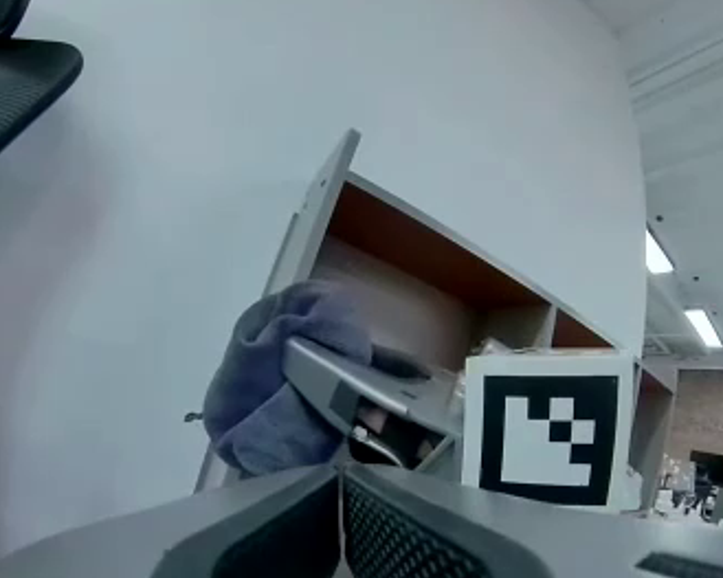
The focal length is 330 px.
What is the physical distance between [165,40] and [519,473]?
1.894 feet

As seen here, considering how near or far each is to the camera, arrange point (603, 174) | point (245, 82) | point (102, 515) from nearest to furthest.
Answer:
point (102, 515)
point (245, 82)
point (603, 174)

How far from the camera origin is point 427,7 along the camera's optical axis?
1.851 feet

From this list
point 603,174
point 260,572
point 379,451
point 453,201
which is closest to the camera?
point 260,572

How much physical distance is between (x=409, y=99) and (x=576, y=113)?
57.4 centimetres

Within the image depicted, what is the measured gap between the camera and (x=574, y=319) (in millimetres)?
412

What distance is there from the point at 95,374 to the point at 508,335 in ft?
1.663

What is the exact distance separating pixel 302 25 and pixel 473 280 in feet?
1.526

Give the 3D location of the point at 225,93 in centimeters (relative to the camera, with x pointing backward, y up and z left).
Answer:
(-38.0, 25.9, 17.5)

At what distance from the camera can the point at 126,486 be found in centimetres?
28.2

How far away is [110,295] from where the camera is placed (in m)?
0.304

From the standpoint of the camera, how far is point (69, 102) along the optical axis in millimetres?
294

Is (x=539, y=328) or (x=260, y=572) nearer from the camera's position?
(x=260, y=572)

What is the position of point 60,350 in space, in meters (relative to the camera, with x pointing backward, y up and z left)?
(-0.273, -0.064, 0.321)

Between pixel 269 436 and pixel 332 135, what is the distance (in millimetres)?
394

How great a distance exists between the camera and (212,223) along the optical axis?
0.359 metres

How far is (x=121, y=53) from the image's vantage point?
0.325 meters

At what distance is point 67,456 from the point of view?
10.21 inches

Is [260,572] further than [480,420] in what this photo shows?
No

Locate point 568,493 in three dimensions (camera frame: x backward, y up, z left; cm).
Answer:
(-10.2, -7.6, -7.9)

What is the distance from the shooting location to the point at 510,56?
0.657m

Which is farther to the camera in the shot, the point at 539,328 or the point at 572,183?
the point at 572,183

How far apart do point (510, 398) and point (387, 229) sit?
0.861 feet
